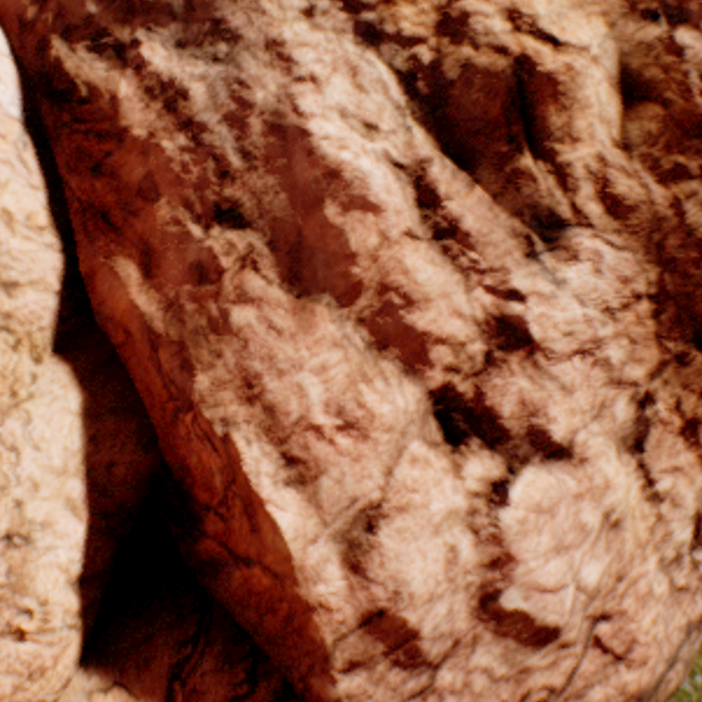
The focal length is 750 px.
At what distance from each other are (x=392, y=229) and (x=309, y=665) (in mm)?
2931

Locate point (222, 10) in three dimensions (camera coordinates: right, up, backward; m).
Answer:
(-1.01, 2.69, -5.51)

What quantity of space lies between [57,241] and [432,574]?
3784 mm

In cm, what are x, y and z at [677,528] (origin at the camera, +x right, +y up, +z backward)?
(230, -122, -585)

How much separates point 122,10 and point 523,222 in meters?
3.66

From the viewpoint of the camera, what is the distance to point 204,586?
19.9 ft

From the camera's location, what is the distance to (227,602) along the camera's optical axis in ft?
19.2

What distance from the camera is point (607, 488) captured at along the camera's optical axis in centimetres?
539

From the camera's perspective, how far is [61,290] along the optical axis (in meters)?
5.88

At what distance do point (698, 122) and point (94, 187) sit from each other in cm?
446

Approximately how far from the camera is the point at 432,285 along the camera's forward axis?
5.14 m

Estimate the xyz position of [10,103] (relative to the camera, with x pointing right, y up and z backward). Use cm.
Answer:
(-290, 210, -586)

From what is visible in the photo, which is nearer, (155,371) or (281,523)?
(281,523)

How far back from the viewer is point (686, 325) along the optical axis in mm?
5332

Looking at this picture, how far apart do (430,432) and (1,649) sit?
11.0ft

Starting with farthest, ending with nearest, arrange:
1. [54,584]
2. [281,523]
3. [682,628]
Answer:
1. [682,628]
2. [54,584]
3. [281,523]

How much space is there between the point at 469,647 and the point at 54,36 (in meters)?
5.66

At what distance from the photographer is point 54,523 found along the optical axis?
540cm

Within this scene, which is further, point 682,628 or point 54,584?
point 682,628

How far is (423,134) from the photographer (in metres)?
5.33

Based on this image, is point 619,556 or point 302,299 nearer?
point 302,299

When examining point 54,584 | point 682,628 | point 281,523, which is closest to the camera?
point 281,523

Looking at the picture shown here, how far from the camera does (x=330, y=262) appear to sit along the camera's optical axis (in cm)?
506
